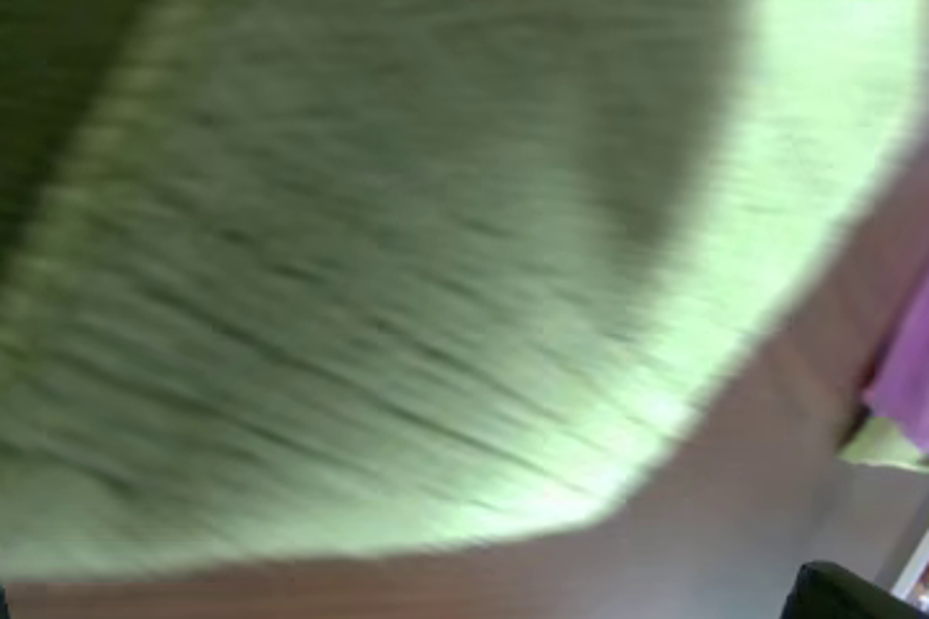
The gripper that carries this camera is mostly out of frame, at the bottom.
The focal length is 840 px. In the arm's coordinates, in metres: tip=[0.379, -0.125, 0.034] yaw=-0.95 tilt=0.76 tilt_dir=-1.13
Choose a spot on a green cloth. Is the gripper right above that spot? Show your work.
Green cloth: at (373, 138)
Going straight down, the gripper lands at: (334, 565)
Error right in the picture ≈ 0.008 m
Error up in the picture ≈ 0.051 m
Picture right, in the arm's axes = (cos(yaw), sin(yaw)) = (cos(-0.95), sin(-0.95)) = (0.582, -0.813)
Picture up, in the arm's axes = (-sin(yaw), cos(yaw)) = (0.813, 0.582)
Move = error right × picture right + error up × picture up = 0.008 × (0.582, -0.813) + 0.051 × (0.813, 0.582) = (0.046, 0.023) m
New position = tip + move = (0.379, -0.125) + (0.046, 0.023) = (0.425, -0.102) m
Distance to move = √(0.046² + 0.023²) = 0.051 m
Lined up (within 0.02 m)? 0.051 ≥ 0.02, so no
